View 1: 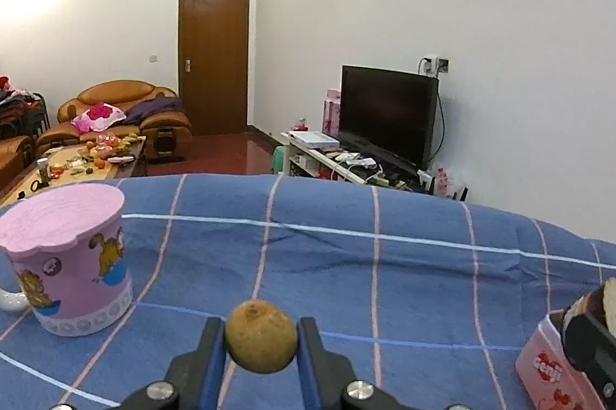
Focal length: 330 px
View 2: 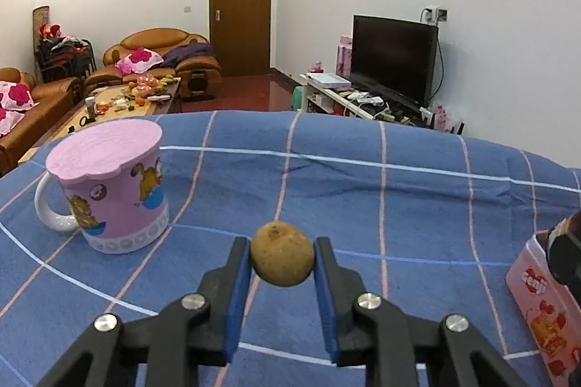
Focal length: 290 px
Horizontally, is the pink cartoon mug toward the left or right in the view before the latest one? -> Left.
